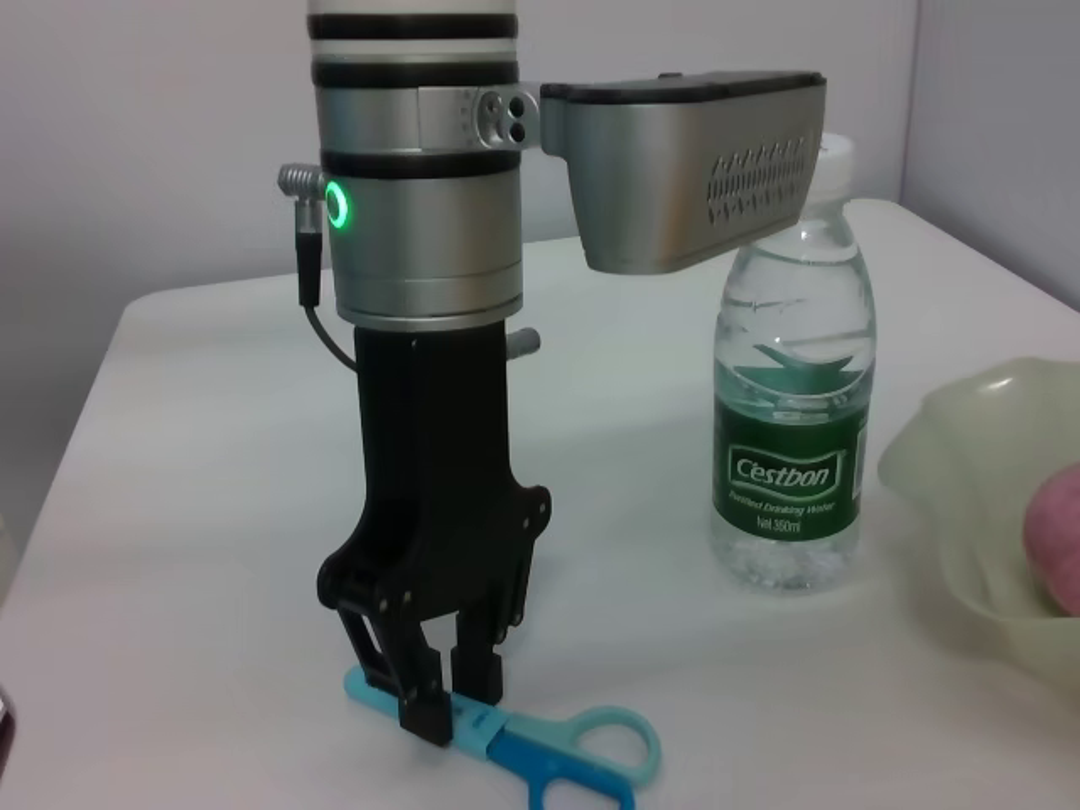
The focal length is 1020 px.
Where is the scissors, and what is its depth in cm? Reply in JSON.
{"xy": [566, 756], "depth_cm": 34.5}
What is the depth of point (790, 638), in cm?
39.6
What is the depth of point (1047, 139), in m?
0.65
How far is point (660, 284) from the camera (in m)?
0.71
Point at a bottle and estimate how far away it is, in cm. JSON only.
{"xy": [788, 407], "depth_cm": 37.5}
